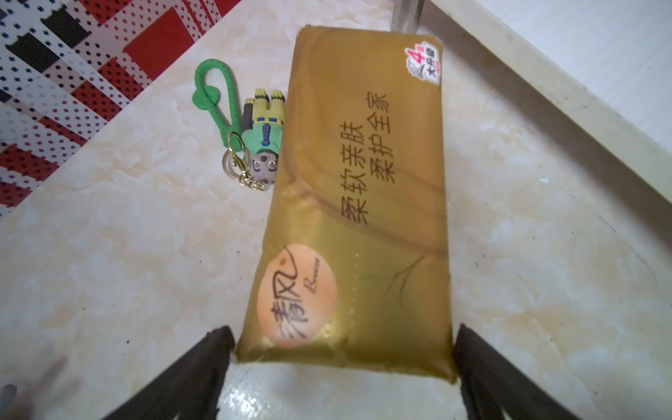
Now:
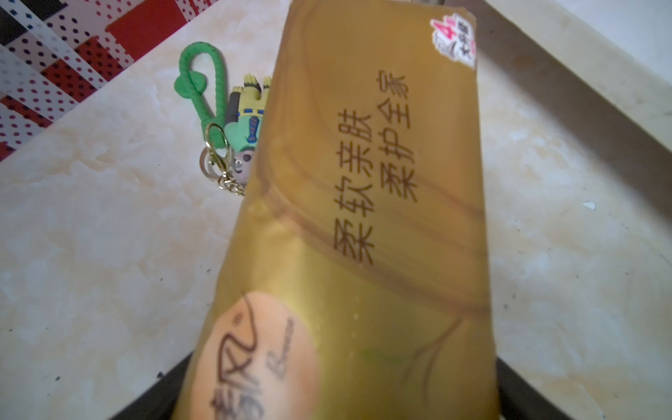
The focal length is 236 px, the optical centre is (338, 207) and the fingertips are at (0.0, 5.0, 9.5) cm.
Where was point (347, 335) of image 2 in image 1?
[352, 266]
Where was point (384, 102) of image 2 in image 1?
[372, 115]
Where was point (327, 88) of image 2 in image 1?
[328, 106]
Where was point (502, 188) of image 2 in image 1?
[474, 170]
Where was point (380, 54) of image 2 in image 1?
[368, 78]
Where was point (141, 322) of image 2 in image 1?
[188, 295]
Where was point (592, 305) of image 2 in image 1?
[544, 259]
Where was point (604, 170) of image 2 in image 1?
[557, 151]
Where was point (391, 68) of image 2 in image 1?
[376, 89]
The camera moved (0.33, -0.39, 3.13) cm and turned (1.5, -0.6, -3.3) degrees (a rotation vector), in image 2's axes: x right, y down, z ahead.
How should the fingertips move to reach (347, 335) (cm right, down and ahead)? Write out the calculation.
Same point in image 1: (352, 266)
Lens distortion: small
With the camera's turn undone = (352, 266) rotated by (-1.5, 0.6, 3.3) degrees = (351, 273)
Parallax in y = 273 − 335 = -62 px
Pixels from centre = 273 − 207 = 66 px
Depth = (focal length × move down − pixels from centre × move ahead) / parallax = (236 × (-0.39) − 66 × 3.13) / (-62) = (-92.04 − 206.58) / (-62) = -298.62 / (-62) = 4.8 cm
Right of the camera = (x − centre x) × depth / focal length = (347 − 338) × 4.8 / 236 = 0.2 cm
Down from the camera = (y − centre y) × depth / focal length = (335 − 207) × 4.8 / 236 = 2.6 cm
From the fingertips = (right, down, depth) − fingertips = (0.2, 2.6, 4.8) − (0.0, 5.0, 9.5) = (0.2, -2.4, -4.7) cm
If I closed now, would that point be between the fingertips? no
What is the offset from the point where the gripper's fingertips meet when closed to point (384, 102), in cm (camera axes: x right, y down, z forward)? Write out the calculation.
Same point in image 1: (372, 115)
Lens distortion: small, but non-square pixels can throw off triangulation
Depth ≈ 7.7 cm
Right of the camera ≈ 1.5 cm
Down from the camera ≈ -3.2 cm
From the fingertips = (right, down, depth) − fingertips = (1.5, -3.2, 7.7) − (0.0, 5.0, 9.5) = (1.5, -8.2, -1.8) cm
If I closed now, would that point be between the fingertips? no
